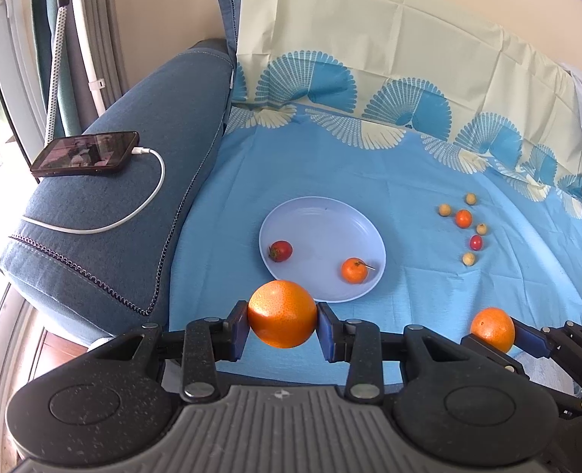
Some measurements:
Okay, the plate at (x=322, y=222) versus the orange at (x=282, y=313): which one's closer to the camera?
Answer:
orange
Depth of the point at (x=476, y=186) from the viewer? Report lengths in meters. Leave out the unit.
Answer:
0.589
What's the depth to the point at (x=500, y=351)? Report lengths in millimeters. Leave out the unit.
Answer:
132
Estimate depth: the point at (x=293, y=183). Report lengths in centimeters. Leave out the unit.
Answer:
50.8
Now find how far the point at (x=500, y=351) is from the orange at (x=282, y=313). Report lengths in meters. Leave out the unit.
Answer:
0.144
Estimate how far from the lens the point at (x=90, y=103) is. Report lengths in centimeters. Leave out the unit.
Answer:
58.2
